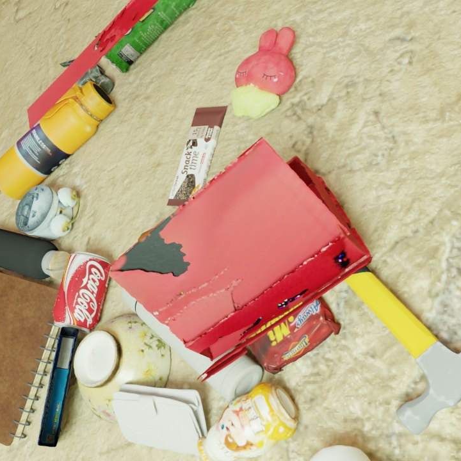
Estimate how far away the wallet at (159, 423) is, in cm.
68.0
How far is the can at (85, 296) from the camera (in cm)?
82.5
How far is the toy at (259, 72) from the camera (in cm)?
80.0
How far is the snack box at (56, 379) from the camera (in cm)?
78.2
